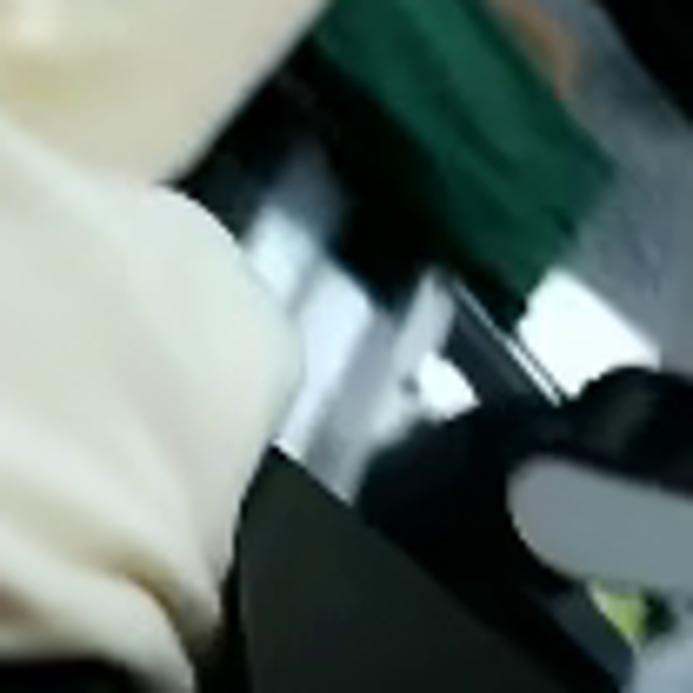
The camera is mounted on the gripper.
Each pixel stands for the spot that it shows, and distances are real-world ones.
Q: How far is the spot at pixel (623,463) away from the spot at pixel (556,456)?
A: Approximately 29 mm.
Q: As seen in the photo, which lies farther from the camera: the spot at pixel (556,456) or the spot at pixel (296,103)?
A: The spot at pixel (296,103).
Q: Which one is closer up, the spot at pixel (469,149) or the spot at pixel (596,429)?
A: The spot at pixel (596,429).
Q: The spot at pixel (296,249) — depth?
A: Approximately 843 mm.
Q: I need to know: is the spot at pixel (623,463) over 400 mm from the camera? Write 1 for yes and 0 for no.
A: 1
Q: distance camera the spot at pixel (443,456)
A: Approximately 760 mm.
